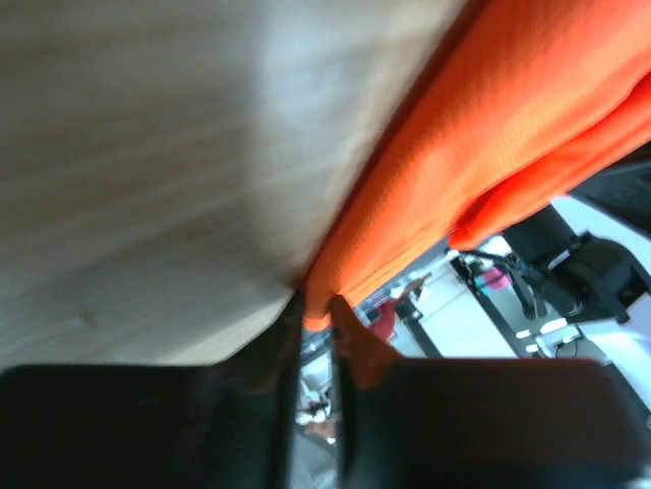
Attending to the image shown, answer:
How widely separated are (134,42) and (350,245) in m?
0.08

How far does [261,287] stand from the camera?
0.11m

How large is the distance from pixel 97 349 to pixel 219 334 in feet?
0.20

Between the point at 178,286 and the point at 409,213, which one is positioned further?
the point at 409,213

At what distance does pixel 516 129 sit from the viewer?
9.4 cm

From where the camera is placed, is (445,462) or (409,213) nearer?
(445,462)

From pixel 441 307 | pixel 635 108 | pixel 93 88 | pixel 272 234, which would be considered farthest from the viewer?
pixel 441 307

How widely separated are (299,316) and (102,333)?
0.181 ft

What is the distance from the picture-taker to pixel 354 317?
112 mm

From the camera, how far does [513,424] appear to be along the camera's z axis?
31 mm

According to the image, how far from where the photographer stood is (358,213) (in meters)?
0.09

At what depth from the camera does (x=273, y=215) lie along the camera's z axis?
67 millimetres

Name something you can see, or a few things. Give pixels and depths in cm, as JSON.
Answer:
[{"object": "orange hem", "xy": [488, 132], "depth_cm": 7.6}]

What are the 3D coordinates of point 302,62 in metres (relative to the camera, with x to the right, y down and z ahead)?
(-0.002, -0.017, 0.037)

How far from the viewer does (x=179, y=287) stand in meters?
0.07

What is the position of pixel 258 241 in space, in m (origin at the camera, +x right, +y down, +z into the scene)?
(-0.013, -0.001, 0.074)

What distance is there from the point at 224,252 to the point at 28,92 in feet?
0.15

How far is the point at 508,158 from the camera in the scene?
0.377ft
